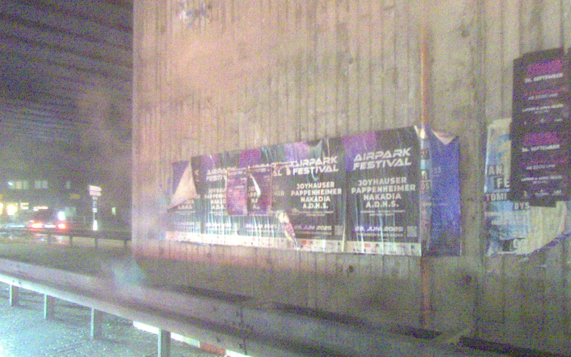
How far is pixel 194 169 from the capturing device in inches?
171

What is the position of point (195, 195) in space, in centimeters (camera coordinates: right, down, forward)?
(-89, 17, 433)

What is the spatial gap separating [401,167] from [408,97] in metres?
0.45

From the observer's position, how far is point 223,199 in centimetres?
394

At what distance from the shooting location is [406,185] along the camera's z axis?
2.79 metres

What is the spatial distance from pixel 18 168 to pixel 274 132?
6679 centimetres

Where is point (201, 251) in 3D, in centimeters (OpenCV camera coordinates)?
(-81, 69, 416)

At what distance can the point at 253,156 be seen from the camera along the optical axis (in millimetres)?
3781

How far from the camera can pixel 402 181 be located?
9.19 feet

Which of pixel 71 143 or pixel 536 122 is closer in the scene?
pixel 536 122

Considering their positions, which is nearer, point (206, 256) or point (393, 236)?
point (393, 236)

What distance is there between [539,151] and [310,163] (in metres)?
1.59

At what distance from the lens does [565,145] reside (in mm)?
2176

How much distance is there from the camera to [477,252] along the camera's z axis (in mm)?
2475

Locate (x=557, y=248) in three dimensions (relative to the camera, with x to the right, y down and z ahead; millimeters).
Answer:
(1440, 356, 2168)

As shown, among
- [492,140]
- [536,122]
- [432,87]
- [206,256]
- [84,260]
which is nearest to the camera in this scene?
[536,122]

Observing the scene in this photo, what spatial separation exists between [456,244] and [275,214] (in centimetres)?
150

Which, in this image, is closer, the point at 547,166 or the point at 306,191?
the point at 547,166

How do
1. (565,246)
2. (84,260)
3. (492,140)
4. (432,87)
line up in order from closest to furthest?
(565,246), (492,140), (432,87), (84,260)

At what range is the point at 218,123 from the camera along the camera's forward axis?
411 centimetres

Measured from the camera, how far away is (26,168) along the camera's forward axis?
195ft

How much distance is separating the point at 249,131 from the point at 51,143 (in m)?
21.0

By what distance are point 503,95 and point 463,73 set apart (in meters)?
0.30
